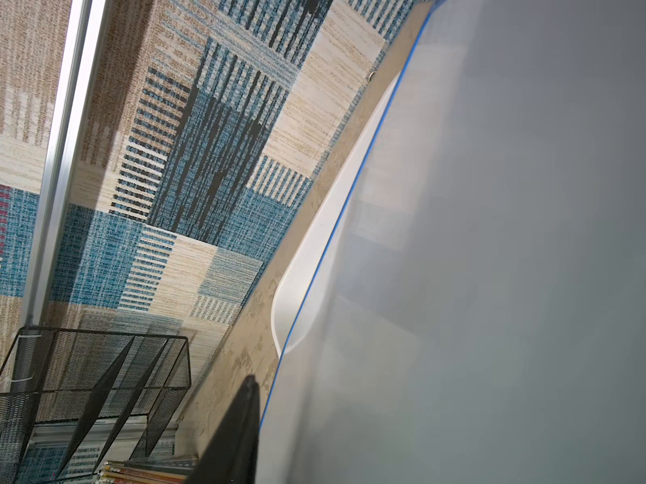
> When you look at this picture and think about how far things are from the camera, which would you say is nearer, point (187, 386) or point (53, 193)?
Point (53, 193).
> What's the depth of point (24, 134) in this frame (inches)?
13.6 inches.
> Report the depth value at point (193, 412). Use inches.
27.8 inches.
> Does the gap between the lens and point (374, 437) exceed 5.2 inches?
Yes.
> checking depth order, point (240, 368) or point (31, 60) nearer the camera?
Point (31, 60).
